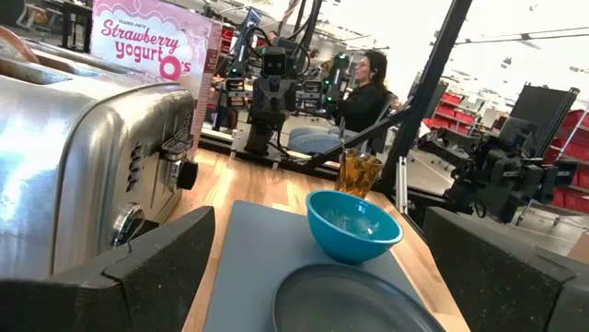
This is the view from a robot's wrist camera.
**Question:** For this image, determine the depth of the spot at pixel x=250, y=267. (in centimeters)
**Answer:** 37.8 centimeters

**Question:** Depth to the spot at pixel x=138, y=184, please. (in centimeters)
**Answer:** 27.4 centimeters

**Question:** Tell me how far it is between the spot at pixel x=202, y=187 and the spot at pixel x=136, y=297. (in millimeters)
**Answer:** 501 millimeters

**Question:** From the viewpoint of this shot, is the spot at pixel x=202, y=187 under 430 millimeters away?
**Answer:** nope

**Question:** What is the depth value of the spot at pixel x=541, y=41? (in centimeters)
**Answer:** 408.7 centimeters

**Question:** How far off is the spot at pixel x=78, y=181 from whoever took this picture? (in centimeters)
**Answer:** 20.3 centimeters

